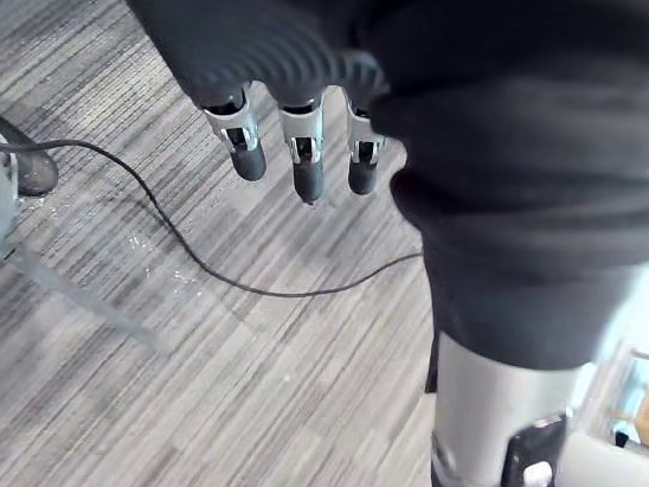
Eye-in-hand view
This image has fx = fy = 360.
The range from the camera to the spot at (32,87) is 0.488 metres.
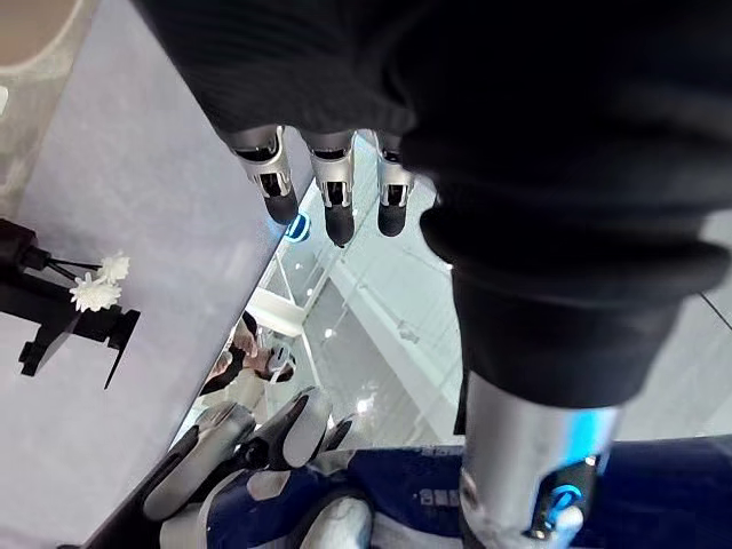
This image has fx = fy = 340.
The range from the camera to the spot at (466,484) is 0.085 metres.
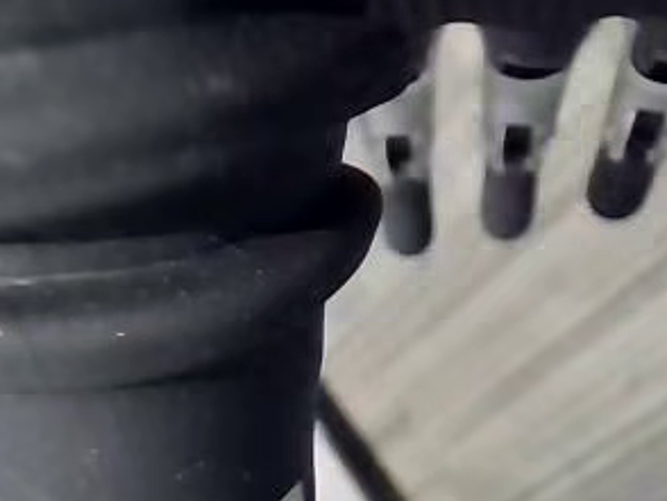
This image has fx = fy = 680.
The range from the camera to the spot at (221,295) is 0.056 metres.
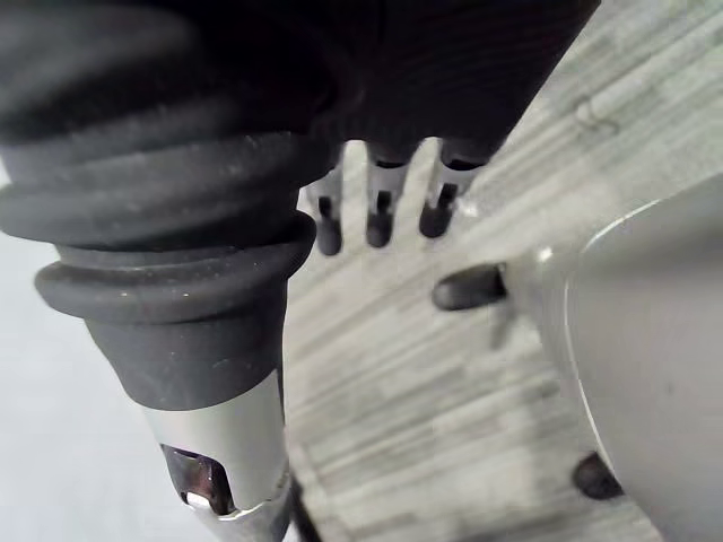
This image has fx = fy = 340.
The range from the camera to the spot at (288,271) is 0.062 metres.
